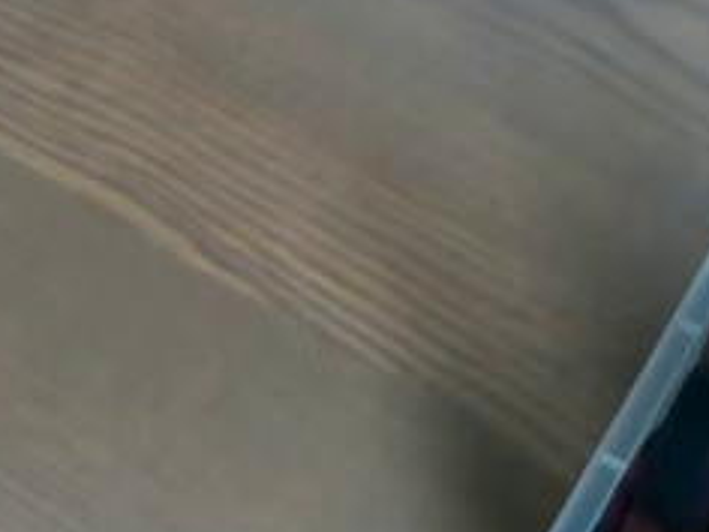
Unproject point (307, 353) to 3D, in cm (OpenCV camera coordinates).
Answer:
(-1.9, 3.8, 42.4)

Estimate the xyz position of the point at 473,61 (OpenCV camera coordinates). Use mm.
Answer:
(62, -104, 504)

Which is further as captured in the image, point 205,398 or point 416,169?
point 416,169

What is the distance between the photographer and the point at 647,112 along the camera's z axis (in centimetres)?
48.8

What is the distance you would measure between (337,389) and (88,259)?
125 mm

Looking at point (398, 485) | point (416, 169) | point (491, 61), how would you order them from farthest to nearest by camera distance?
1. point (491, 61)
2. point (416, 169)
3. point (398, 485)

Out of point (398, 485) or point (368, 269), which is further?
point (368, 269)

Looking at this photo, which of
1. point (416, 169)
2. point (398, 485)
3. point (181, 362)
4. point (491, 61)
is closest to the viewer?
point (398, 485)

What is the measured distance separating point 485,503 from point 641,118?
0.217 m

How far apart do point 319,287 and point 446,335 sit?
0.060 metres

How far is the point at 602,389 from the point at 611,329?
3.0cm

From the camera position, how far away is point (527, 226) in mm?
454

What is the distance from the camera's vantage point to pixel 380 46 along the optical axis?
0.510m

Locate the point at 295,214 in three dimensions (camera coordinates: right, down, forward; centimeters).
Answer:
(-2.5, -2.3, 45.9)

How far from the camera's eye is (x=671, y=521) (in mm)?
257

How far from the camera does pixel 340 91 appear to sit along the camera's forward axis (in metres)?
0.495

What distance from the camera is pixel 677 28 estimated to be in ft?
1.690

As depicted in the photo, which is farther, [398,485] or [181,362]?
[181,362]

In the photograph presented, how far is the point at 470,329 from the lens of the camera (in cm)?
42.8

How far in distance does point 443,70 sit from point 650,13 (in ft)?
0.399

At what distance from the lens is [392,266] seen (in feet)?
1.459

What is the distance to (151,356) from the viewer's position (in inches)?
16.70
